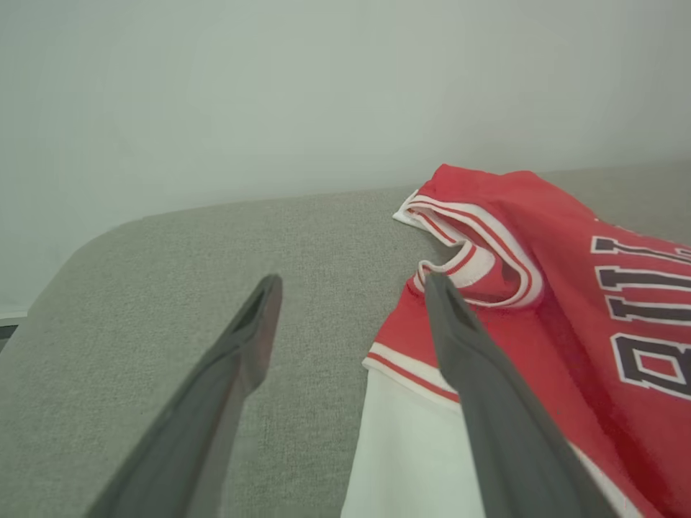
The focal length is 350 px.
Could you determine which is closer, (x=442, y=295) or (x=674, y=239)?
(x=442, y=295)

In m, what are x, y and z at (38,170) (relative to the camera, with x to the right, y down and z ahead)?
(-0.409, -0.119, 0.460)

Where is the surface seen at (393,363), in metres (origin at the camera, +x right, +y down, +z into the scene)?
(0.028, 0.061, 0.199)

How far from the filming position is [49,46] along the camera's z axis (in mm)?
377

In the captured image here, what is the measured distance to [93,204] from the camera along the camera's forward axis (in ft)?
1.630

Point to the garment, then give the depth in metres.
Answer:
(610, 317), 0.169 metres

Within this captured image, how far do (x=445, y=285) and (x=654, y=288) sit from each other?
126 millimetres

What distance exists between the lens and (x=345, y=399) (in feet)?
0.623

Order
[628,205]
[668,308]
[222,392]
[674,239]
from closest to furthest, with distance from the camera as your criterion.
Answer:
1. [222,392]
2. [668,308]
3. [674,239]
4. [628,205]

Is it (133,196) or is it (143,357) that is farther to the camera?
(133,196)

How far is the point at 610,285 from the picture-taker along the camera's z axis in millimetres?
171

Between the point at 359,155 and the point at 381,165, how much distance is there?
0.113 feet

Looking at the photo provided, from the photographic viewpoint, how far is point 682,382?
0.461 ft

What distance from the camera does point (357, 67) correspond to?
0.415 metres

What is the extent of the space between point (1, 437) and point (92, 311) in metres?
0.100

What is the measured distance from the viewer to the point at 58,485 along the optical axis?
17.5 cm

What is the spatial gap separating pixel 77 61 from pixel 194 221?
0.775 ft

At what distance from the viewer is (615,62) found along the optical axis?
0.428m
